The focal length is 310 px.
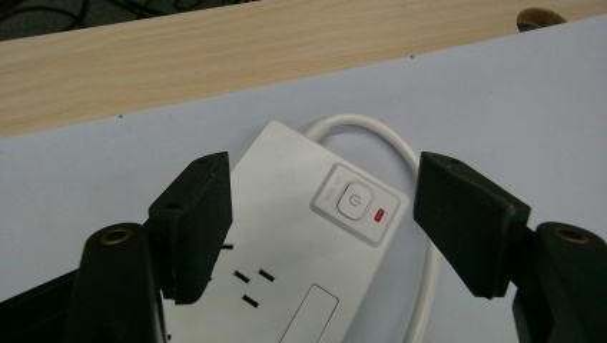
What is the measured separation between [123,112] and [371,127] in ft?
0.55

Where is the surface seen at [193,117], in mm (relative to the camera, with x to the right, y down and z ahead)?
(-68, -34, 193)

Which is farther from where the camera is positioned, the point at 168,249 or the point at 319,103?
the point at 319,103

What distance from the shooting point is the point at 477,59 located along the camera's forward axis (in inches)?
9.05

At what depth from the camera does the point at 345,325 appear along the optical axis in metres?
0.14

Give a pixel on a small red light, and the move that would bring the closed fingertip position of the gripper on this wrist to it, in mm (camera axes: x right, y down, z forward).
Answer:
(380,215), offset (28, 14, 39)

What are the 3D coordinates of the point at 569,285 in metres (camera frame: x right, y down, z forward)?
(0.047, 0.020, 0.054)

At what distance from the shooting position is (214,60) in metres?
0.24

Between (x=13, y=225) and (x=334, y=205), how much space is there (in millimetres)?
168

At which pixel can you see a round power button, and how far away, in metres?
[354,197], 0.154 metres

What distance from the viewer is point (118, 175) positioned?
0.18m

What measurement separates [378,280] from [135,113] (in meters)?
0.17

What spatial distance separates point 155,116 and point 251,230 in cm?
10.2

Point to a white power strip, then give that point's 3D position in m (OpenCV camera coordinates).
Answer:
[301, 242], at (-0.001, 0.033, 0.146)

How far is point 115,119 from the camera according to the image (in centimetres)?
18.8

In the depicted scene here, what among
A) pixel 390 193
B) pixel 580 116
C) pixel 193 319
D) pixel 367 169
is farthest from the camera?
pixel 580 116

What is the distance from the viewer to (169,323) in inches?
5.11

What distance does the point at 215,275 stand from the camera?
0.454 feet

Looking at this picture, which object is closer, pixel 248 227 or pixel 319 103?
pixel 248 227

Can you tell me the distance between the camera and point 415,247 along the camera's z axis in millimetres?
173
